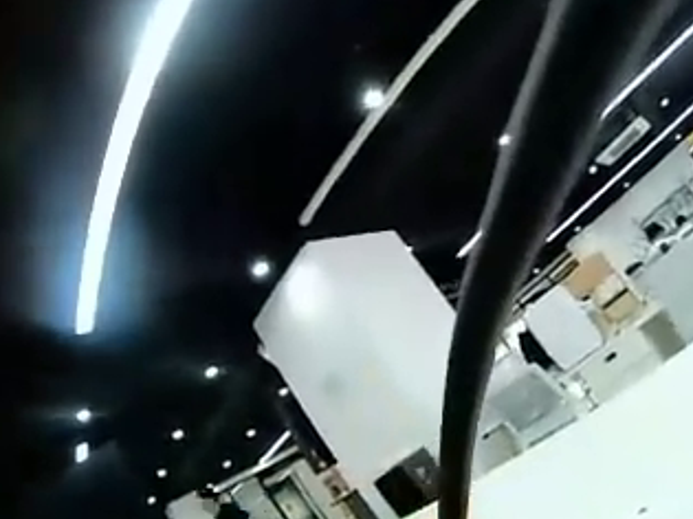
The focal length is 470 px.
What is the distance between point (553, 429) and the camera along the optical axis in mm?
2256

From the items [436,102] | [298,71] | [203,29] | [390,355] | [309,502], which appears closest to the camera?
[203,29]

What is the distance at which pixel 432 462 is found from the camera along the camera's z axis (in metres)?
2.698

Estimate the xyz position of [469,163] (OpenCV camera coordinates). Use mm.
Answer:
(1166, -950, 4356)

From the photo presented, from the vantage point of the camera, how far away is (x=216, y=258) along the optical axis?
360.7 cm

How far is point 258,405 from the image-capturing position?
17.447 feet

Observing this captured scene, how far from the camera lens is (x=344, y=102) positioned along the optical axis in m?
3.065

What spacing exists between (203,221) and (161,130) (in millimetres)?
882

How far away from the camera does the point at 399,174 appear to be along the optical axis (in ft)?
13.077

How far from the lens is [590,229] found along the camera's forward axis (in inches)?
189.51

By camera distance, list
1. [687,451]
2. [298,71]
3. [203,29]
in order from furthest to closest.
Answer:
[298,71] > [203,29] > [687,451]

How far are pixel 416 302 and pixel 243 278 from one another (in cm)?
150.9

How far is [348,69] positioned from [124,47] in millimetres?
1446

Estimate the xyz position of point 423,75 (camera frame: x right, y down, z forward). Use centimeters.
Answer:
(49.4, -132.7, 312.4)

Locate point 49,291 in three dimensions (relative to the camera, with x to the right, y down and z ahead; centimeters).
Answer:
(-211.6, 14.4, 278.3)

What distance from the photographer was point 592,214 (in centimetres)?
489.2

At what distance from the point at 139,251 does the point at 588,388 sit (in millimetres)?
2975

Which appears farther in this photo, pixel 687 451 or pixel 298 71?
pixel 298 71

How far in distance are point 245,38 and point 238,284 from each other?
2232 millimetres

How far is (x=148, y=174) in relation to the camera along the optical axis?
2.661 meters

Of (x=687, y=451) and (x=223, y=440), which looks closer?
(x=687, y=451)

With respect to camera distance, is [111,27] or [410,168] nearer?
[111,27]

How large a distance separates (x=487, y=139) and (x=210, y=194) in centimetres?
256.5
